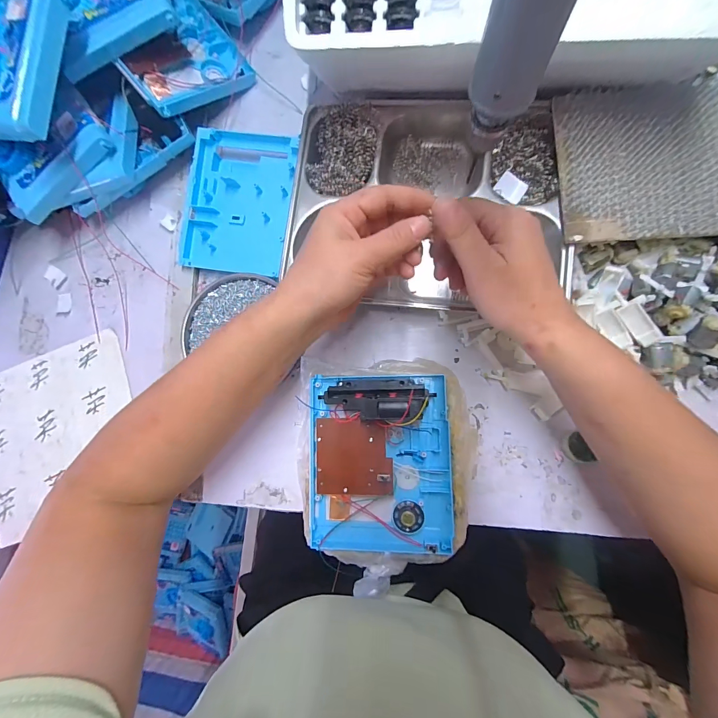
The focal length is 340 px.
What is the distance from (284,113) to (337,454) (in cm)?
40.3

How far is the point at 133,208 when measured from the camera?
420 millimetres

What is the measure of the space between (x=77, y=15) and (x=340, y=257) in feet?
1.26

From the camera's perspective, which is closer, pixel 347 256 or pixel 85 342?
pixel 347 256

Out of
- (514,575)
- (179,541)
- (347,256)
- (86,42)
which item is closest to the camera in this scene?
(347,256)

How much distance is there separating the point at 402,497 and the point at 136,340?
1.167ft

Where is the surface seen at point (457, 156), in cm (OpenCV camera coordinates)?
(10.7, -22.2, 38.0)

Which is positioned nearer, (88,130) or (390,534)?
(390,534)

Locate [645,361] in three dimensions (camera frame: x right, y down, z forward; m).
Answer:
(0.265, 0.003, 0.320)

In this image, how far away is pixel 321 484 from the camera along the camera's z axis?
1.068 ft

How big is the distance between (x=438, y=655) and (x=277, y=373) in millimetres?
232

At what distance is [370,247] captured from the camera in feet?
0.78

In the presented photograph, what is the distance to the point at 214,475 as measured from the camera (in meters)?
0.38

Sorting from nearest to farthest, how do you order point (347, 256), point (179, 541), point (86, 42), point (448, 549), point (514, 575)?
point (347, 256) → point (448, 549) → point (86, 42) → point (514, 575) → point (179, 541)

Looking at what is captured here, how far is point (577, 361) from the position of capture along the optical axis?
0.752 feet

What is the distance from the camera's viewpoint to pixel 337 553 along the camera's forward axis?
323 mm

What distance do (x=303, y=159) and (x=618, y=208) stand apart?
31.3 centimetres

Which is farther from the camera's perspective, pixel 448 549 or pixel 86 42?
pixel 86 42

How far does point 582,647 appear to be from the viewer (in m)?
0.76

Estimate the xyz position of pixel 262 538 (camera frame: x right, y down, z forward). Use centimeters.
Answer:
(-14.0, 26.1, 48.6)

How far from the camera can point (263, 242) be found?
0.39m

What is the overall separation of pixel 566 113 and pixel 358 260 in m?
0.27

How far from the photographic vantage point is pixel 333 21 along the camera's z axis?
27.8 centimetres
